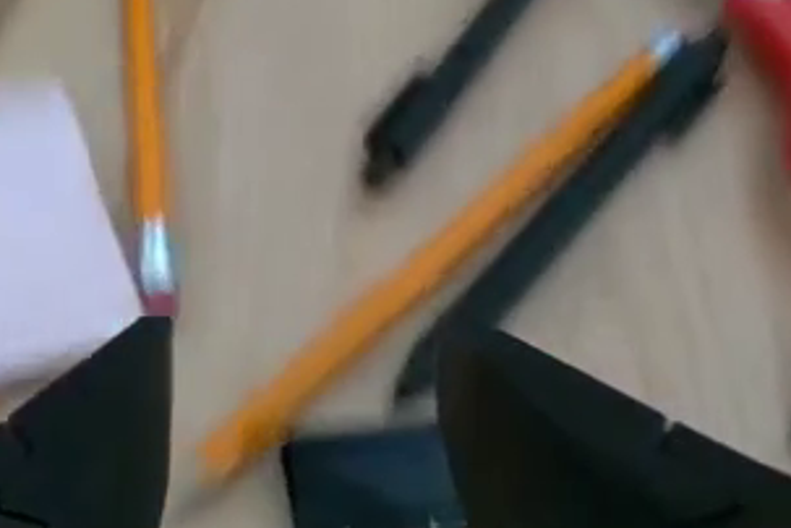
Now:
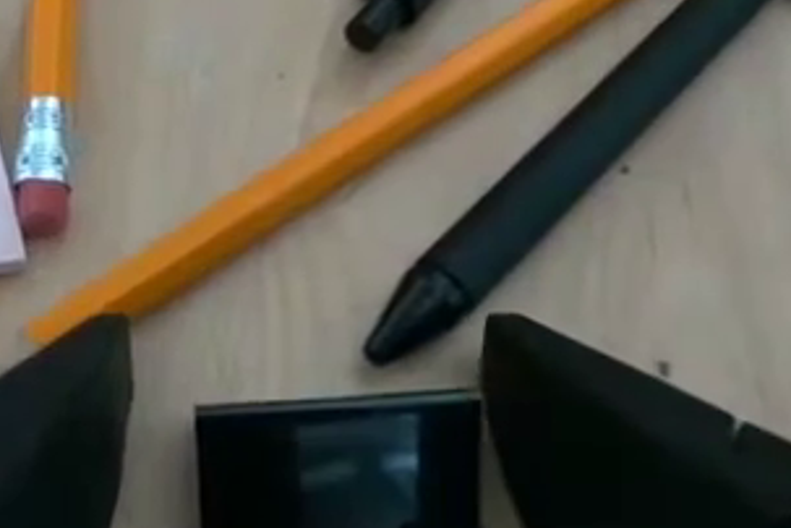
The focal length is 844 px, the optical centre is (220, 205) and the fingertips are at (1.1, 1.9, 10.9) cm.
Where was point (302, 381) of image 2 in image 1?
[352, 419]
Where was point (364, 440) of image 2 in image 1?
[396, 456]
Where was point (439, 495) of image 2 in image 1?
[450, 490]
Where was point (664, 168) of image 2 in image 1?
[585, 272]
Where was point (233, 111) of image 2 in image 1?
[284, 231]
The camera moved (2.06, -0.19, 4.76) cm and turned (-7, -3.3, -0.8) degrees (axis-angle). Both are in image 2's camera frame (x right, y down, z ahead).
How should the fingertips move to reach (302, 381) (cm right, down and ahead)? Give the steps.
Same point in image 1: (352, 419)
Lens distortion: small
With the camera's turn undone = (352, 419) rotated by (7, 3.3, 0.8) degrees = (396, 316)
Shift in x = 396 - 302 = 94 px
Pixels from centre = 396 - 220 = 176 px
Depth = (focal length × move right - pixels from centre × move ahead) / shift = (844 × 2.06 - 176 × 4.76) / 94 = (1738.64 - 837.76) / 94 = 900.88 / 94 = 9.6 cm
Right of the camera = (x - centre x) × depth / focal length = (302 - 220) × 9.6 / 844 = 0.9 cm
Down from the camera = (y - centre y) × depth / focal length = (381 - 205) × 9.6 / 844 = 2.0 cm
From the fingertips = (right, down, depth) - fingertips = (0.9, 2.0, 9.6) - (1.1, 1.9, 10.9) = (-0.2, 0.1, -1.3) cm
Would the fingertips close on that exact spot? yes
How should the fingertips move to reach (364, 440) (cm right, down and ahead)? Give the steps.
Same point in image 1: (396, 456)
Lens distortion: small
With the camera's turn undone = (396, 456) rotated by (7, 3.3, 0.8) degrees = (439, 352)
Shift in y = 352 - 440 = -88 px
Pixels from centre = 352 - 205 = 147 px
Depth = (focal length × move down - pixels from centre × move ahead) / shift = (844 × (-0.19) - 147 × 4.76) / (-88) = (-160.36 - 699.72) / (-88) = -860.08 / (-88) = 9.8 cm
Right of the camera = (x - centre x) × depth / focal length = (364 - 220) × 9.8 / 844 = 1.7 cm
Down from the camera = (y - centre y) × depth / focal length = (440 - 205) × 9.8 / 844 = 2.7 cm
From the fingertips = (right, down, depth) - fingertips = (1.7, 2.7, 9.8) - (1.1, 1.9, 10.9) = (0.6, 0.8, -1.1) cm
Would the fingertips close on that exact spot? yes
